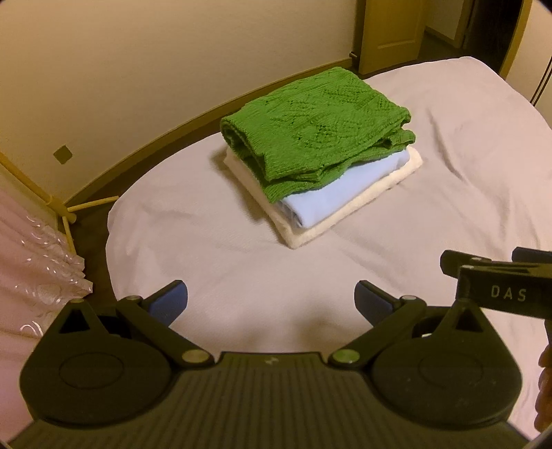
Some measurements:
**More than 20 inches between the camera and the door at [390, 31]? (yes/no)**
yes

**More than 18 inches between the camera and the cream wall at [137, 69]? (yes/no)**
yes

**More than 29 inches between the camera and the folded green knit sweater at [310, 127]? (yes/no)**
no

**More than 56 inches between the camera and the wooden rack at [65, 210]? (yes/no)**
no

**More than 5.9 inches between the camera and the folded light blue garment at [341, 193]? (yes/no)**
yes

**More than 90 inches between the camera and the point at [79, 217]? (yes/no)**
no

